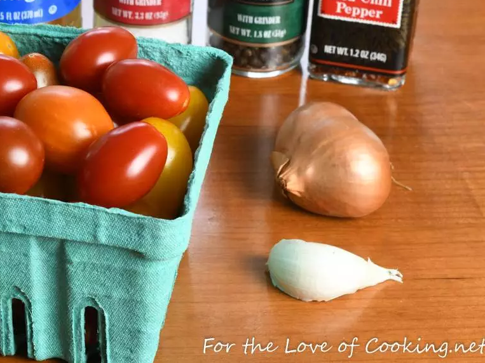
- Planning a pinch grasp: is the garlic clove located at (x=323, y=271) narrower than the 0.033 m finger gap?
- Yes.
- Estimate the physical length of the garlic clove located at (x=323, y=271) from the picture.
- 0.04 m.
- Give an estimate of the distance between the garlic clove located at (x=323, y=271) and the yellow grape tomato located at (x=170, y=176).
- 0.06 m.
